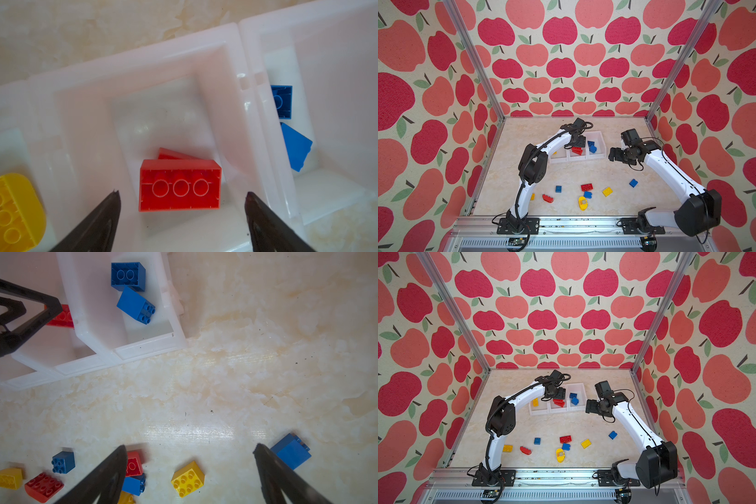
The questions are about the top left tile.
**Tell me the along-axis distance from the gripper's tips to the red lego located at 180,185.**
1 in

